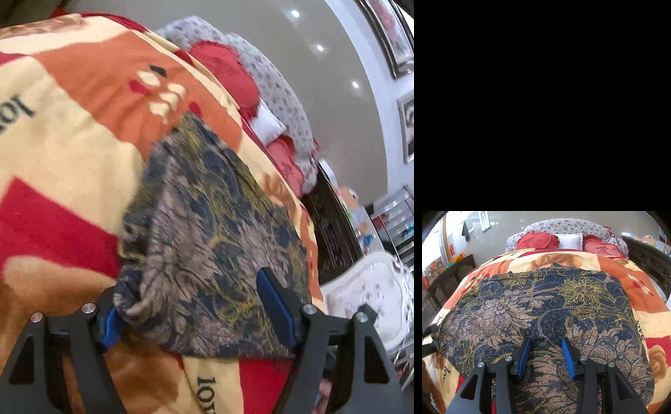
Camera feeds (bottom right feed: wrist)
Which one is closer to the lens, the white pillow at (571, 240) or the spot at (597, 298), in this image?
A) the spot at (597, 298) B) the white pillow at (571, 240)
A

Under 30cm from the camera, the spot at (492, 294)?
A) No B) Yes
B

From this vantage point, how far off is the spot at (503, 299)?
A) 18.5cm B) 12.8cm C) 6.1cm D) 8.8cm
A

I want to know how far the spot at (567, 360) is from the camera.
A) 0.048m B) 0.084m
B

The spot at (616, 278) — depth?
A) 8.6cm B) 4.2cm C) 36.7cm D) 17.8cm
D

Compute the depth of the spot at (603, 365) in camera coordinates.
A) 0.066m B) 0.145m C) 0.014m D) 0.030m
A

